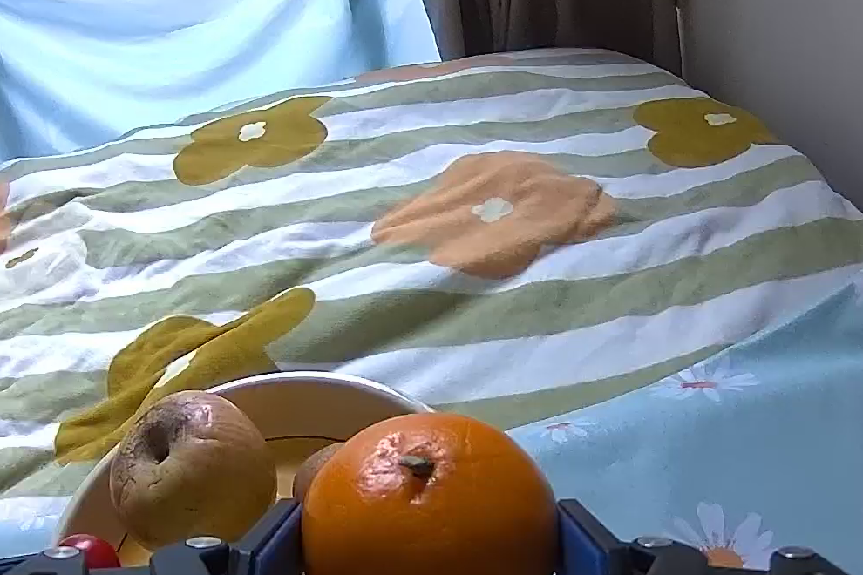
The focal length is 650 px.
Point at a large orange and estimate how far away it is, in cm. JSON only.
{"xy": [431, 519], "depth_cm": 11.5}
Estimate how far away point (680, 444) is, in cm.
29.3
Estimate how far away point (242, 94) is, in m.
1.39
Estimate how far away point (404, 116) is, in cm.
99.0
